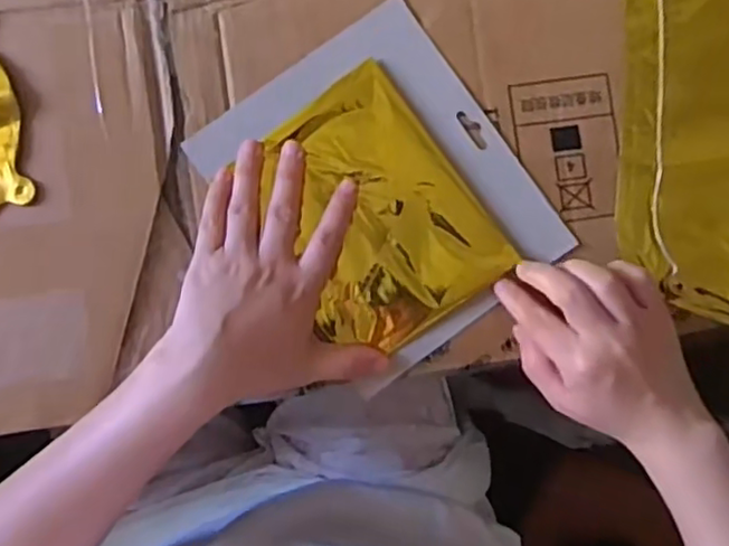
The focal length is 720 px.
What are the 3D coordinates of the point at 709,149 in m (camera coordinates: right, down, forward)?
(0.220, -0.079, 0.463)

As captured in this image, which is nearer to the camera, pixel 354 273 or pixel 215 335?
pixel 215 335

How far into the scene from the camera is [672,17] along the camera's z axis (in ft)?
1.514

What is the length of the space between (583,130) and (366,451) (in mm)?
295

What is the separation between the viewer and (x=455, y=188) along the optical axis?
451mm

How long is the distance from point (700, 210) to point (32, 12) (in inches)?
17.10

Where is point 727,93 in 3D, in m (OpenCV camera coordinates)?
(0.233, -0.115, 0.465)

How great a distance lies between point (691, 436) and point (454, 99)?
24.7 cm

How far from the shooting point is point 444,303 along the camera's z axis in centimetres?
44.8

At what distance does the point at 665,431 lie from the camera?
0.427 metres

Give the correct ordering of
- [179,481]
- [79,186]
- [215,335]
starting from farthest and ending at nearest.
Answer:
[179,481] → [79,186] → [215,335]

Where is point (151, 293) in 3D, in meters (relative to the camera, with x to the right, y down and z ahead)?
(-0.130, 0.013, 0.441)

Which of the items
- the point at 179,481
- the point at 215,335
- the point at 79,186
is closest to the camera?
the point at 215,335

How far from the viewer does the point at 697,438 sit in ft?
1.391

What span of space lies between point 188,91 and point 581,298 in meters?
0.266

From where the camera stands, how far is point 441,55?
1.489 feet

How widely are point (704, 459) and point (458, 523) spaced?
8.11 inches

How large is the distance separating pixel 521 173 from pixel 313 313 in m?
0.157

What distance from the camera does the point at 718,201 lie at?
0.466 m

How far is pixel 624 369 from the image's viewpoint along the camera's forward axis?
0.411 metres

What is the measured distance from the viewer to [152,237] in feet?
1.448

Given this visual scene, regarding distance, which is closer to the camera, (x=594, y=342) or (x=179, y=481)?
(x=594, y=342)
